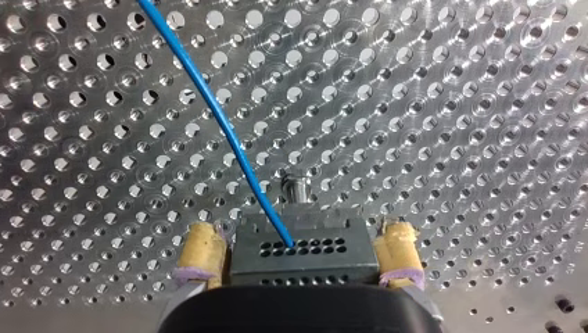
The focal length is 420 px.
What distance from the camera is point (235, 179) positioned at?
26.0 cm

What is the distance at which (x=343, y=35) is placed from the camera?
22.0cm

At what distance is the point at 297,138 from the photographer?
0.248 m

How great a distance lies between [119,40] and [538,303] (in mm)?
345

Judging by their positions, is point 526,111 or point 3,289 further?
point 3,289

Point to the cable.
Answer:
[223, 125]

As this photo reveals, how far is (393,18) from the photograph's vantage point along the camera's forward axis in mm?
217

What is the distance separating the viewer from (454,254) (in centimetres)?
29.8

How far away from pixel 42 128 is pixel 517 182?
0.291m

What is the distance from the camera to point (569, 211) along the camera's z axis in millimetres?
284

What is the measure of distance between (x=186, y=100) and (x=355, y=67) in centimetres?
9.6

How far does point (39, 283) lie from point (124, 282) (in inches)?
2.29

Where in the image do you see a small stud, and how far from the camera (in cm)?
(298, 188), 25.3 cm

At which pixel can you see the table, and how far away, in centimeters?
(450, 104), 24.2 centimeters

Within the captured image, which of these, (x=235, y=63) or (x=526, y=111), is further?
(x=526, y=111)

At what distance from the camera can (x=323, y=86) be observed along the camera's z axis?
234 mm

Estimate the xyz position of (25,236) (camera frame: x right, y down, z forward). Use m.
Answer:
(-0.177, 0.038, 0.274)

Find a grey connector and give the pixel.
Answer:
[301,258]

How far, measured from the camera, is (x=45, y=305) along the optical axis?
305 millimetres

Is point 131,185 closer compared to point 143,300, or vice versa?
point 131,185

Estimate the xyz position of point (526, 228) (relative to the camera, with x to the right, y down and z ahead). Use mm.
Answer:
(160, 35, 292)
